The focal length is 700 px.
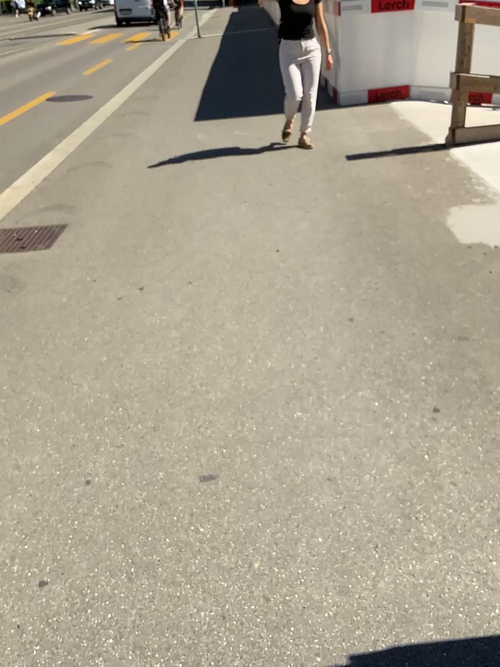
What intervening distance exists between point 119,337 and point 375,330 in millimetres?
1137

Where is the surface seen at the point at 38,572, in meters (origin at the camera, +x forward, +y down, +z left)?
(1.93, 0.65, 0.57)

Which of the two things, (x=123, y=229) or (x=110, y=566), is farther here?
(x=123, y=229)

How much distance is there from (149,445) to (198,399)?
313 mm

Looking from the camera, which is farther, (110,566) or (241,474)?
(241,474)

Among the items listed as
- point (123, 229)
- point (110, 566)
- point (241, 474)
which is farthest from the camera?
point (123, 229)

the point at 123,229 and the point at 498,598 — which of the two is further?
the point at 123,229

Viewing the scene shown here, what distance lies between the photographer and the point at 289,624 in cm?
170

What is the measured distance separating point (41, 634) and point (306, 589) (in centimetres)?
66

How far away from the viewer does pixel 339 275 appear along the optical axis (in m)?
3.59

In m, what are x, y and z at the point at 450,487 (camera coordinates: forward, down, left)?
(2.07, 0.46, -0.59)

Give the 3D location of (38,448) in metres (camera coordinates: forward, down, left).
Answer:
(2.45, 0.40, 0.73)

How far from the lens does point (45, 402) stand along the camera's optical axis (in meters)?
2.72

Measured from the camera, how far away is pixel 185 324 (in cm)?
323

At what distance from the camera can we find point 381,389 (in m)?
2.59

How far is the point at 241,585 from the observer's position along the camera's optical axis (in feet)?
5.97

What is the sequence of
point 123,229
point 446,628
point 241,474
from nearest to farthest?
point 446,628
point 241,474
point 123,229

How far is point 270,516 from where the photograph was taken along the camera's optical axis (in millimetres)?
2037

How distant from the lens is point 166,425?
8.20ft

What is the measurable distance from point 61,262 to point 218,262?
96cm

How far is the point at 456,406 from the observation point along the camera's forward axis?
2.45m

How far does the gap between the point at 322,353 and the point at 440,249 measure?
1.30 meters

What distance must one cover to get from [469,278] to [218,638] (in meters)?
2.29
